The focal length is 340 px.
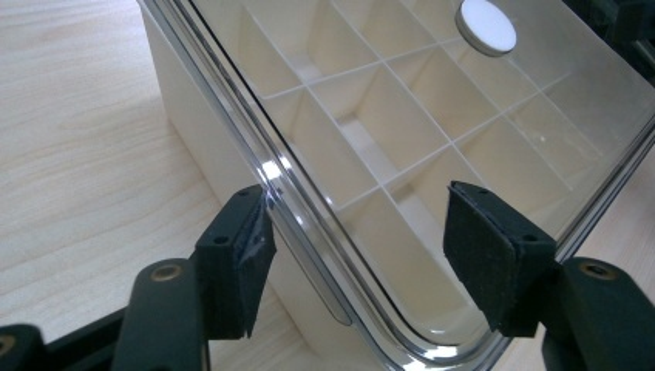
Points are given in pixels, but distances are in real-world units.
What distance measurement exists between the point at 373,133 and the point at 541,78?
0.159 meters

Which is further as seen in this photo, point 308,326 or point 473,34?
point 473,34

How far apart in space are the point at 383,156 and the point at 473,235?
5.72 inches

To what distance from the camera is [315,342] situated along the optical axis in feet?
0.491

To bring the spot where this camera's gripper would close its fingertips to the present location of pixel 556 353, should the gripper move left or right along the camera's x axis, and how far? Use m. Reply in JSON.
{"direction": "right", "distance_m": 0.034}

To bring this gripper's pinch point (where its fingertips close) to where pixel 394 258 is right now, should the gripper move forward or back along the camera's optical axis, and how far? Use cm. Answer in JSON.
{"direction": "forward", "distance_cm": 5.6}

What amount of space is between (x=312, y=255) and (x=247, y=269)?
1.8 cm

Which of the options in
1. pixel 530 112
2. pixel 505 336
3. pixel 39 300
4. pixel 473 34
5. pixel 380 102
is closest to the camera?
pixel 505 336

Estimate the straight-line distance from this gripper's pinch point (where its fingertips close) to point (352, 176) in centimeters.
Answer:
5.7

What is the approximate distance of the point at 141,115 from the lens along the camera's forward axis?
187 mm

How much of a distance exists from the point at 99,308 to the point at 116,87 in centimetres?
12.1

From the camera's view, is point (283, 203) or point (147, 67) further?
point (147, 67)

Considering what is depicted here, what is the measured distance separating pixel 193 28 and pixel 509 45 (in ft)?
0.563

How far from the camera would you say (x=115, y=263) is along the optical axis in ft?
0.492

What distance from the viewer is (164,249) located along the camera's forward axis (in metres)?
0.159

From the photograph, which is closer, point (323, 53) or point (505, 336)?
point (505, 336)

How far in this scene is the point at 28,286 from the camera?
0.137 m

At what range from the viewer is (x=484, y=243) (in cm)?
8.0

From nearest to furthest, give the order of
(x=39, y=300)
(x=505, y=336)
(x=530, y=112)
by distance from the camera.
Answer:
1. (x=505, y=336)
2. (x=39, y=300)
3. (x=530, y=112)

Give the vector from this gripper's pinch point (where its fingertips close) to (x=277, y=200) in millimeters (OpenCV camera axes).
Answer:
(-22, -4, -28)

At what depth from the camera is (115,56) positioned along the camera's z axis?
0.651 ft

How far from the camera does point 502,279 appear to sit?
0.240 feet

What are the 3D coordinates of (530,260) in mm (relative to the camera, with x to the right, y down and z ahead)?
(41, 15, 68)

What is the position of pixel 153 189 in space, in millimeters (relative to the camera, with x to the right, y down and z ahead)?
(-89, 2, 170)

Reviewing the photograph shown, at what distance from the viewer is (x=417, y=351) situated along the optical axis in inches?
3.42

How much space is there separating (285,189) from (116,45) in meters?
0.187

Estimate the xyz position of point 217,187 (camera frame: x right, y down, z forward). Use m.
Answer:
(-0.056, 0.001, 0.169)
